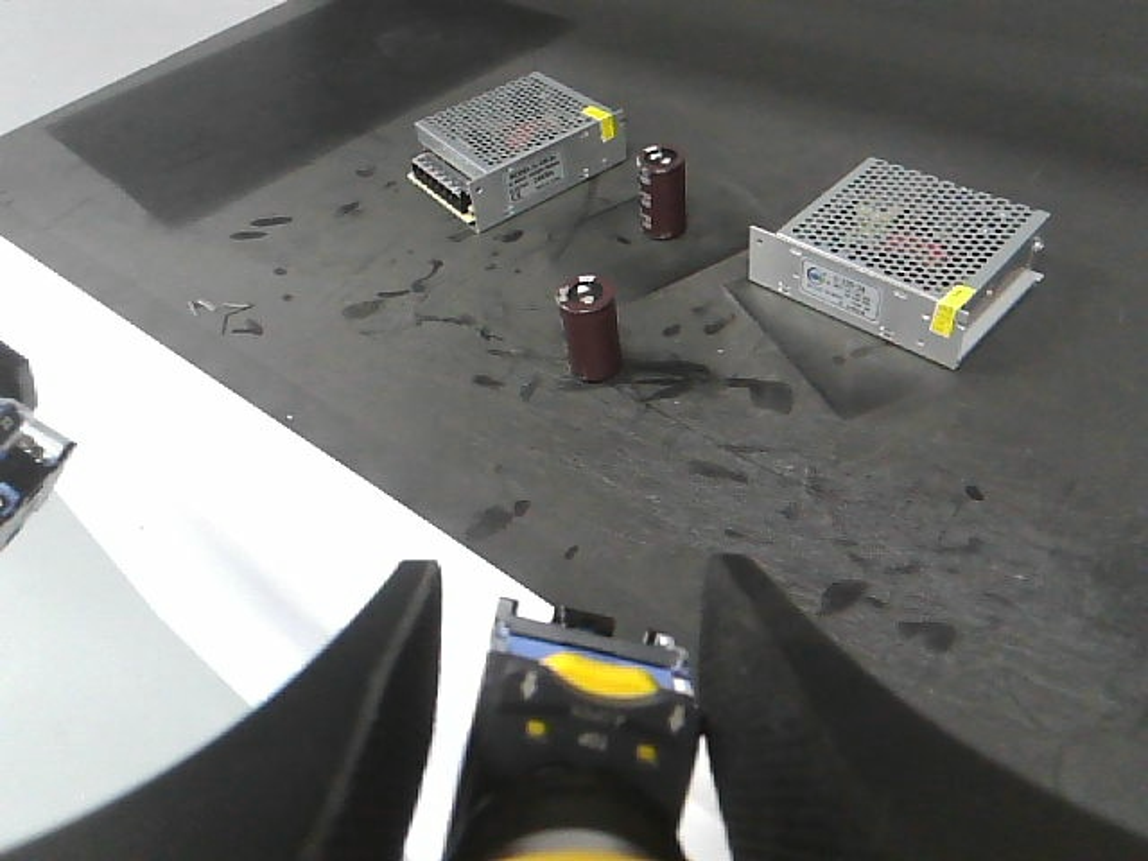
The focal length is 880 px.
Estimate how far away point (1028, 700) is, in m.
0.329
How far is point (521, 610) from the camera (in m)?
0.356
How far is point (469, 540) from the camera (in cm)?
40.9
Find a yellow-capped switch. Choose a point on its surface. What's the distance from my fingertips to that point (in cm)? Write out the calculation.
Where the fingertips would meet: pixel (574, 624), depth ≈ 12.0 cm
Yellow-capped switch: pixel (596, 677), depth ≈ 10.8 cm
Forward = object depth − fingertip depth = 10.8 − 12.0 = -1.2 cm
Right of the fingertips ≈ 0.3 cm
Down from the fingertips ≈ 0.3 cm
Total distance = √(forward² + right² + down²) = √((-1.2)² + 0.3² + 0.3²) = 1.3 cm
